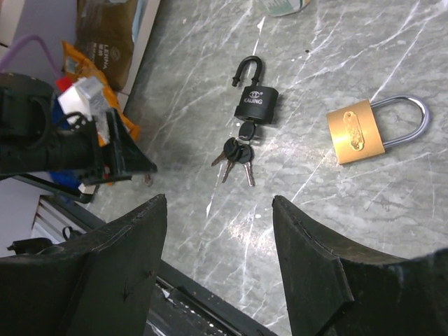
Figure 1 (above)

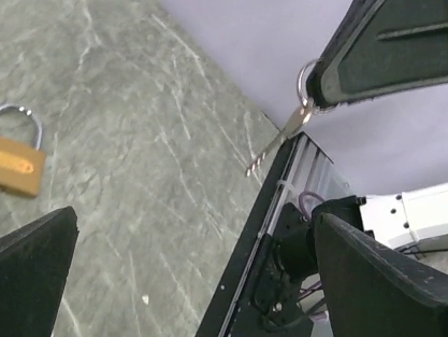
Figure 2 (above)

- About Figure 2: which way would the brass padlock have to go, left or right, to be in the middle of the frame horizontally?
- Right.
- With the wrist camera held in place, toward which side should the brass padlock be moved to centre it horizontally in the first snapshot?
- Left.
